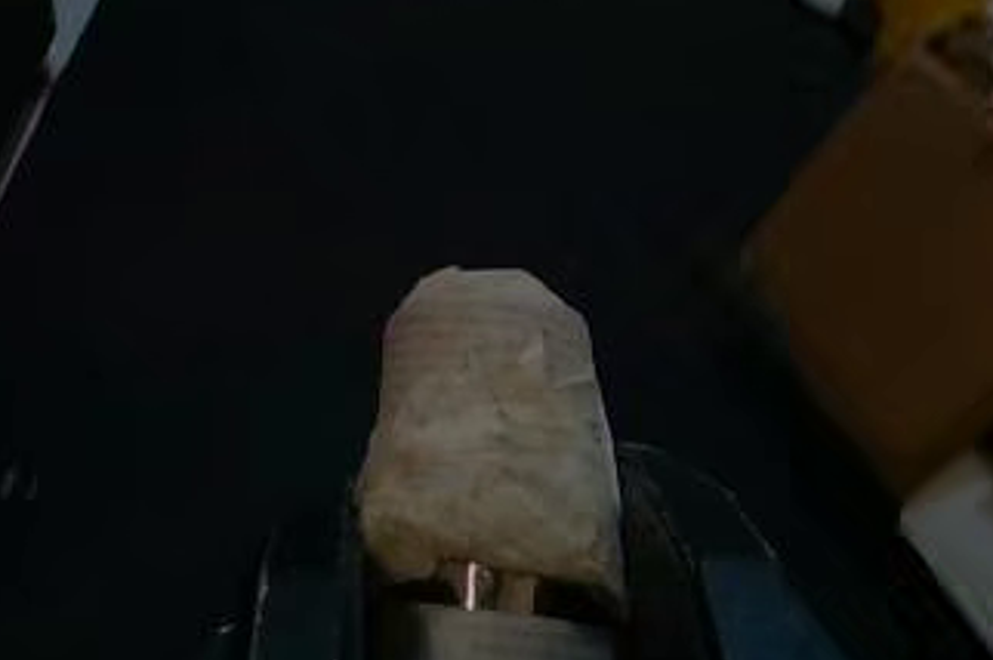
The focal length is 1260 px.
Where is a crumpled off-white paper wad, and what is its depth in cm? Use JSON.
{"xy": [476, 430], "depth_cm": 9.9}
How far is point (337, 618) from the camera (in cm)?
8.3
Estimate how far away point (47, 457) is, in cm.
96.4
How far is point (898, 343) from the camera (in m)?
0.901
